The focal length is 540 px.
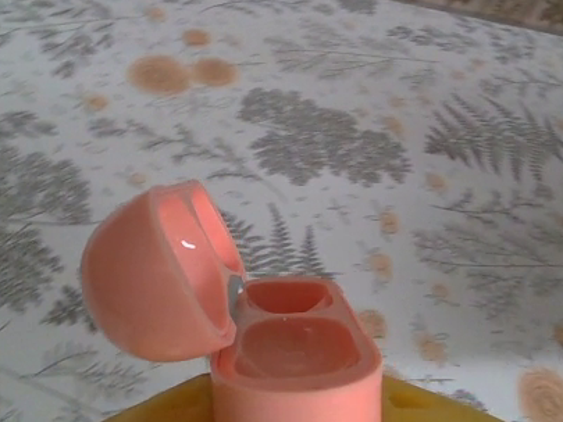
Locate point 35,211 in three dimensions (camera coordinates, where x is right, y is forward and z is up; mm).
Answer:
(-134, 295, 0)

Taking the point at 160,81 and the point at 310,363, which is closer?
the point at 310,363

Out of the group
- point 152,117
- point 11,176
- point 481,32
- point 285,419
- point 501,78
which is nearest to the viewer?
point 285,419

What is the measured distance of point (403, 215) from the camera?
0.370 meters

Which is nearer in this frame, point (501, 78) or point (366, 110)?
point (366, 110)

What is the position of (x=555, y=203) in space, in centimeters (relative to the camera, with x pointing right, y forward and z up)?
(21.7, 42.4, 0.6)

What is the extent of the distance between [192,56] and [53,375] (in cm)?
24.8

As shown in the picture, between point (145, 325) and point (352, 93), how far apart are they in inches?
15.33

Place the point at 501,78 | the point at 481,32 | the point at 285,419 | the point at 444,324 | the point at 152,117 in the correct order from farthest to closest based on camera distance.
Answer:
the point at 481,32 > the point at 501,78 > the point at 152,117 > the point at 444,324 > the point at 285,419

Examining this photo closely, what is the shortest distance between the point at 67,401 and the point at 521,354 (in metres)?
0.259

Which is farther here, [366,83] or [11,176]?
[366,83]

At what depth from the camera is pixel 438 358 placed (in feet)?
1.026

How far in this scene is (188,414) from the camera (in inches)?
2.98

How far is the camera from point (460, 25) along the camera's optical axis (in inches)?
21.49

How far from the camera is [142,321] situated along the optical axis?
6.4cm

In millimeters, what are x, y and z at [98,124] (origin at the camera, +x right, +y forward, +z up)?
(-116, 342, 55)

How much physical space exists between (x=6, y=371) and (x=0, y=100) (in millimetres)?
171

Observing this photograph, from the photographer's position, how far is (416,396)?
78mm

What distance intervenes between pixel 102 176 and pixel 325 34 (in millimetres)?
247

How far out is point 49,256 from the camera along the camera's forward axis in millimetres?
283

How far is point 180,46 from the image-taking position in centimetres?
40.5

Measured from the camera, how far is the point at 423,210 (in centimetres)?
37.9

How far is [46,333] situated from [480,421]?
0.776ft
